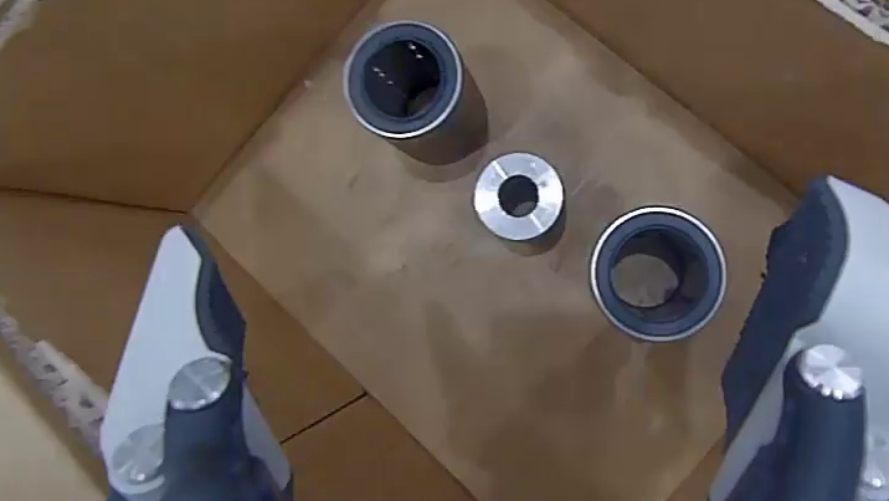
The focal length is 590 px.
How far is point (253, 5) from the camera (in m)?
0.261
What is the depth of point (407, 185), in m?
0.312
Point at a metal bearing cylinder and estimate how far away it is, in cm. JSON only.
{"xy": [410, 85], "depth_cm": 27.9}
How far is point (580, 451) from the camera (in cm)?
28.2
